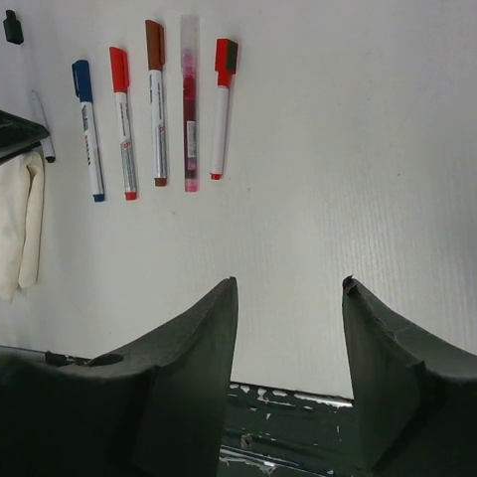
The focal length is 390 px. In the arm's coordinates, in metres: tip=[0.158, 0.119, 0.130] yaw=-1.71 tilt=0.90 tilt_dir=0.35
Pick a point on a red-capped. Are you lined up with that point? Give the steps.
Red-capped: at (118, 55)
Where the gripper would land if lowered vertically: (385, 245)
Error right in the picture ≈ -0.249 m
Error up in the picture ≈ 0.158 m
Picture right, in the arm's axes = (cos(yaw), sin(yaw)) = (cos(-1.71), sin(-1.71)) = (-0.139, -0.990)
Picture up, in the arm's axes = (-sin(yaw), cos(yaw)) = (0.990, -0.139)
Move = error right × picture right + error up × picture up = -0.249 × (-0.139, -0.990) + 0.158 × (0.990, -0.139) = (0.191, 0.225) m
Goal = tip + move = (0.158, 0.119) + (0.191, 0.225) = (0.349, 0.344) m
Length of the move = √(0.191² + 0.225²) = 0.295 m
Lined up (within 0.02 m)? 0.295 ≥ 0.02, so no
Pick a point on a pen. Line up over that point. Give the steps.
Pen: at (80, 67)
Where the gripper would land if lowered vertically: (385, 245)
Error right in the picture ≈ -0.305 m
Error up in the picture ≈ 0.155 m
Picture right, in the arm's axes = (cos(yaw), sin(yaw)) = (cos(-1.71), sin(-1.71)) = (-0.139, -0.990)
Picture up, in the arm's axes = (-sin(yaw), cos(yaw)) = (0.990, -0.139)
Move = error right × picture right + error up × picture up = -0.305 × (-0.139, -0.990) + 0.155 × (0.990, -0.139) = (0.196, 0.280) m
Goal = tip + move = (0.158, 0.119) + (0.196, 0.280) = (0.354, 0.399) m
Length of the move = √(0.196² + 0.280²) = 0.342 m
Lined up to begin with (within 0.02 m)? 0.342 ≥ 0.02, so no
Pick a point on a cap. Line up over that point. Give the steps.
Cap: at (156, 49)
Where the gripper would land if lowered vertically: (385, 245)
Error right in the picture ≈ -0.200 m
Error up in the picture ≈ 0.155 m
Picture right, in the arm's axes = (cos(yaw), sin(yaw)) = (cos(-1.71), sin(-1.71)) = (-0.139, -0.990)
Picture up, in the arm's axes = (-sin(yaw), cos(yaw)) = (0.990, -0.139)
Move = error right × picture right + error up × picture up = -0.200 × (-0.139, -0.990) + 0.155 × (0.990, -0.139) = (0.181, 0.176) m
Goal = tip + move = (0.158, 0.119) + (0.181, 0.176) = (0.339, 0.295) m
Length of the move = √(0.181² + 0.176²) = 0.252 m
Lined up to begin with (within 0.02 m)? 0.252 ≥ 0.02, so no
